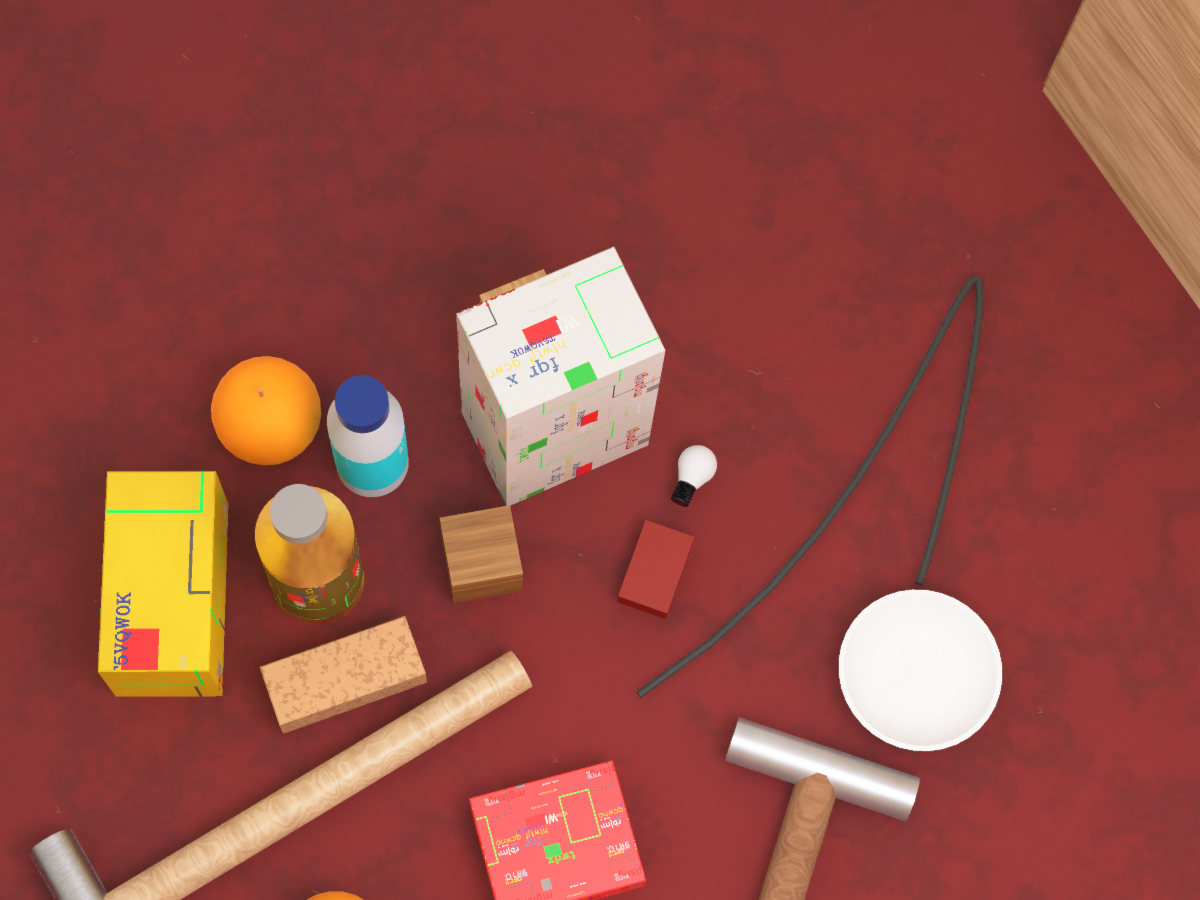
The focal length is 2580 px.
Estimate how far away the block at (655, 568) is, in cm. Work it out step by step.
Real size ≈ 5.1 cm
Edge pixels: (641, 609), (669, 529)
Apparent size = √((669 − 641)² + (609 − 529)²) = 85 px
Depth = focal length × real size ÷ apparent size = 2580 × 5.1 ÷ 85 = 154.8 cm
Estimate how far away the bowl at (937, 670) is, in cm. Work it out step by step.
Real size ≈ 9.5 cm
Edge pixels: (839, 670), (1001, 670)
Apparent size = 1001 − 839 = 162 px
Depth = focal length × real size ÷ apparent size = 2580 × 9.5 ÷ 162 = 151.3 cm
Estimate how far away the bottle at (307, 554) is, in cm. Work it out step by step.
Real size ≈ 5.2 cm
Edge pixels: (265, 569), (355, 539)
Apparent size = √((355 − 265)² + (569 − 539)²) = 95 px
Depth = focal length × real size ÷ apparent size = 2580 × 5.2 ÷ 95 = 141.2 cm
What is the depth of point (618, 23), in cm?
164.3
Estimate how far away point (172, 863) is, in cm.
145.6
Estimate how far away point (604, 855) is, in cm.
146.3
